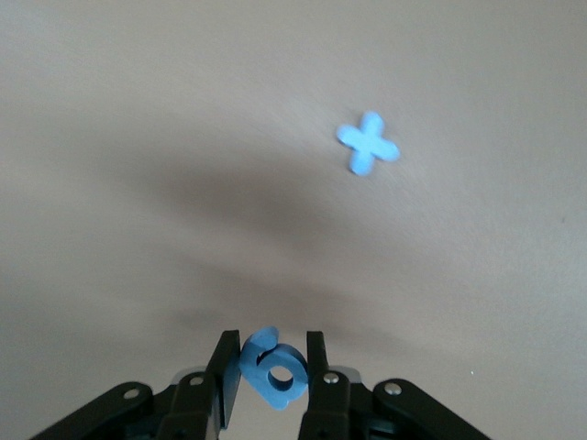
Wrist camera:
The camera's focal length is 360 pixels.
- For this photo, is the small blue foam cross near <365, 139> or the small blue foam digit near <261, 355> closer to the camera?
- The small blue foam digit.
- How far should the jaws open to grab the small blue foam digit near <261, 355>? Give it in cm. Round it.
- That'd be about 3 centimeters.
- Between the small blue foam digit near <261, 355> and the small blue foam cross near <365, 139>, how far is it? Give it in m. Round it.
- It's about 0.11 meters.
